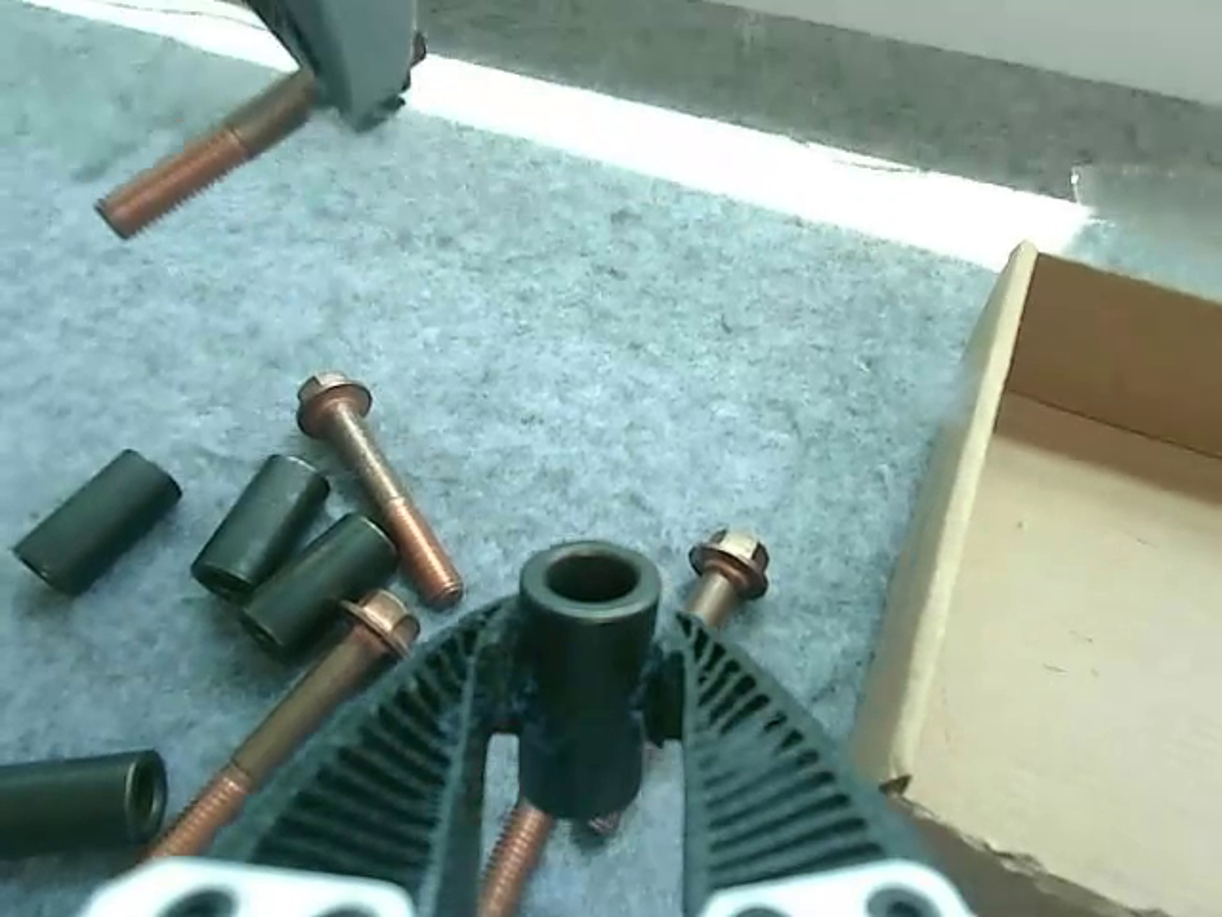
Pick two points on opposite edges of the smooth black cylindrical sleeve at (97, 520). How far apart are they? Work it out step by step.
True size ≈ 1.8 cm
Edge pixels: (73, 494), (125, 549)
Apparent size = √((125 − 73)² + (549 − 494)²) = 76 px
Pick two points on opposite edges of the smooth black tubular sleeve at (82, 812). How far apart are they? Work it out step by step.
True size ≈ 1.7 cm
Edge pixels: (77, 759), (86, 848)
Apparent size = √((86 − 77)² + (848 − 759)²) = 89 px
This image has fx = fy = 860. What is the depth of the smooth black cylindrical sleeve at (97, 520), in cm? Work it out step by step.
Distance = focal length × true size ÷ apparent size = 860 × 1.8 ÷ 76 = 20.4 cm
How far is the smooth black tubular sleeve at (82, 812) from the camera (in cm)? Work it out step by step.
Distance = focal length × true size ÷ apparent size = 860 × 1.7 ÷ 89 = 16.4 cm
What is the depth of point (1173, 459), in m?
0.247
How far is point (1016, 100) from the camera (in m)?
0.372
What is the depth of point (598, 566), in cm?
12.1
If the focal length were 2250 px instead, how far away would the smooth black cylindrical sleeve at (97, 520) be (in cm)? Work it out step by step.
Distance = focal length × true size ÷ apparent size = 2250 × 1.8 ÷ 76 = 53.3 cm
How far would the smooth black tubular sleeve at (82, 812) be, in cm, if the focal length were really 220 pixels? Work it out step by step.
Distance = focal length × true size ÷ apparent size = 220 × 1.7 ÷ 89 = 4.2 cm
